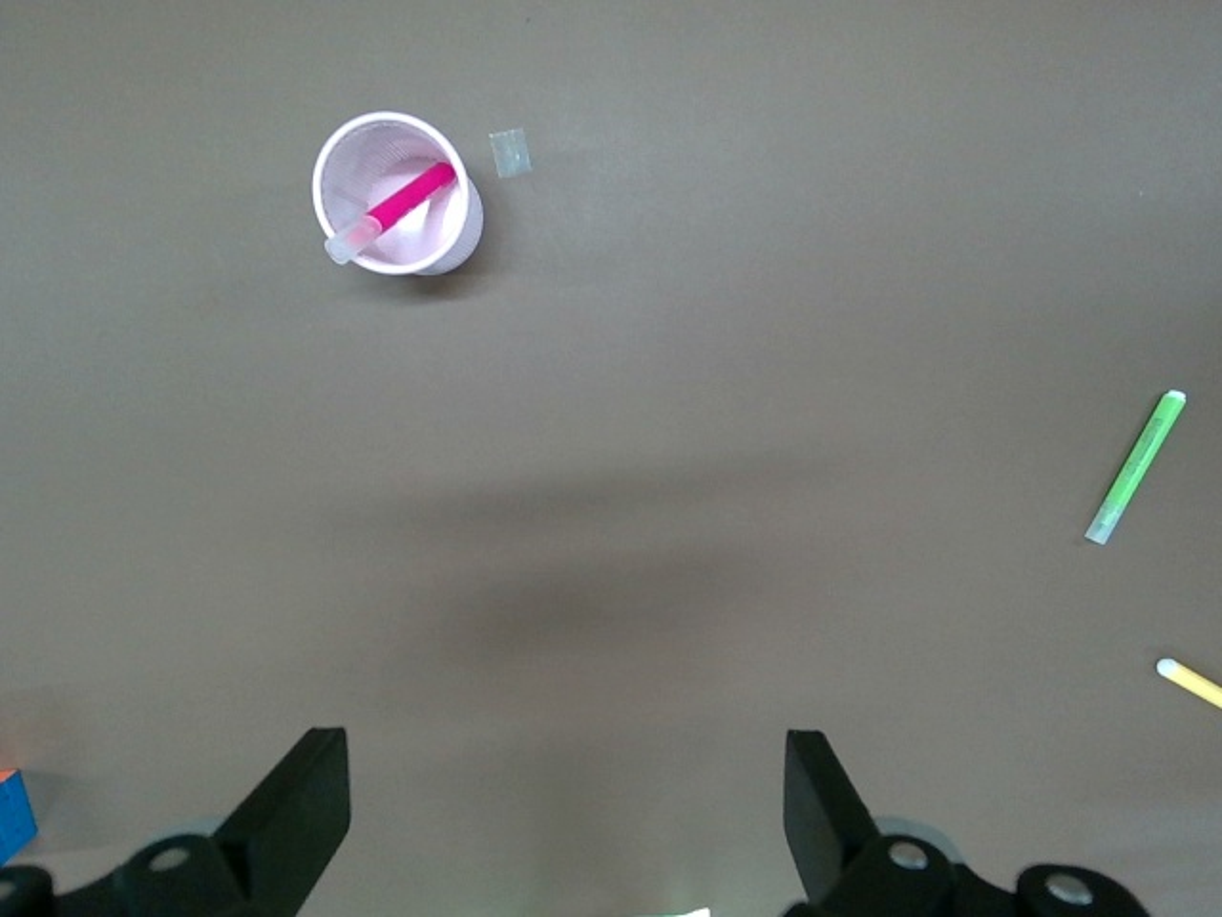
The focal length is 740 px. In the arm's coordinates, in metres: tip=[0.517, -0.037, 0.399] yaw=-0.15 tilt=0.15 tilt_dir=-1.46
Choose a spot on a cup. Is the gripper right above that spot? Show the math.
Cup: at (398, 191)
Spot straight below the gripper: (582, 427)
Offset right in the picture: about -0.111 m
Offset up in the picture: about 0.164 m
Picture right, in the arm's axes = (cos(yaw), sin(yaw)) = (cos(-0.15), sin(-0.15)) = (0.989, -0.149)
Picture up, in the arm's axes = (-sin(yaw), cos(yaw)) = (0.149, 0.989)
Move = offset right * picture right + offset up * picture up = -0.111 * (0.989, -0.149) + 0.164 * (0.149, 0.989) = (-0.085, 0.179) m
New position = tip + move = (0.517, -0.037) + (-0.085, 0.179) = (0.432, 0.142) m
Distance to move = sqrt((-0.085)^2 + 0.179^2) = 0.198 m
Lined up (within 0.02 m)? 0.198 >= 0.02, so no
